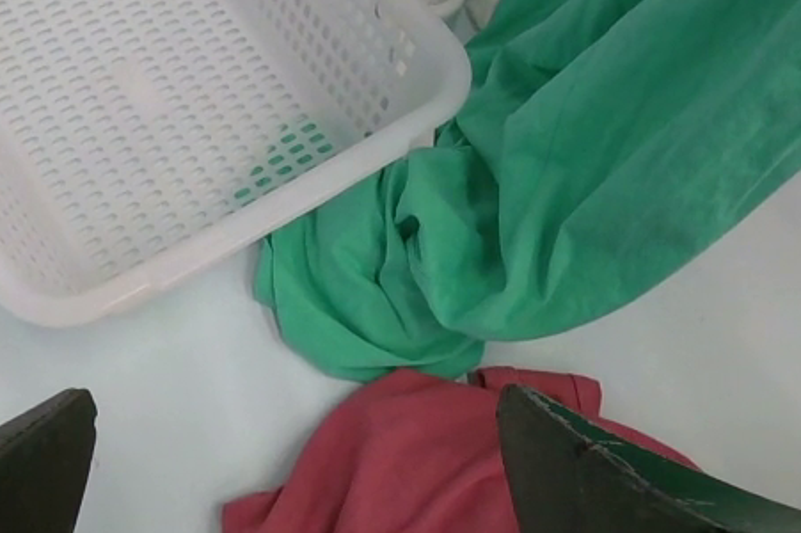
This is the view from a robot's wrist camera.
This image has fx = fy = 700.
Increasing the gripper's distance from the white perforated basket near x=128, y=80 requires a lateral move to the right.
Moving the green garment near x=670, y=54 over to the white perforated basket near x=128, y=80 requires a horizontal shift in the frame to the left.
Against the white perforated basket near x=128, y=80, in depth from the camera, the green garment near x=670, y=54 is closer.
